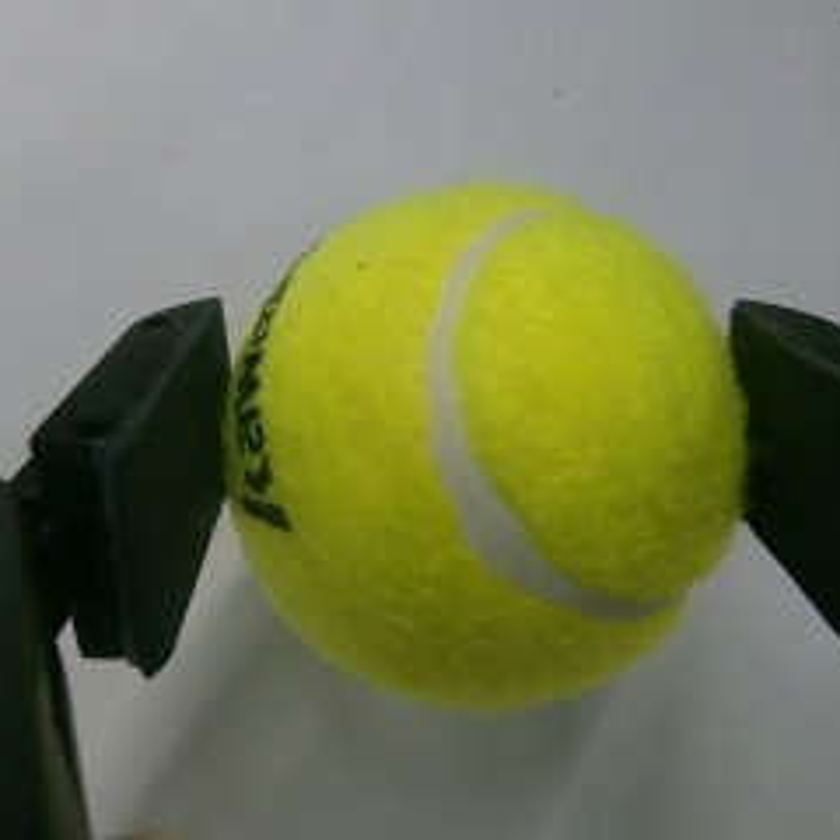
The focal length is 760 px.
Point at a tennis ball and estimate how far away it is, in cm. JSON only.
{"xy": [484, 414], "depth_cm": 8.1}
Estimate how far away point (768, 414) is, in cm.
9.8
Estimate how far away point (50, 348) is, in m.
0.152
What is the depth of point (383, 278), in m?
0.089
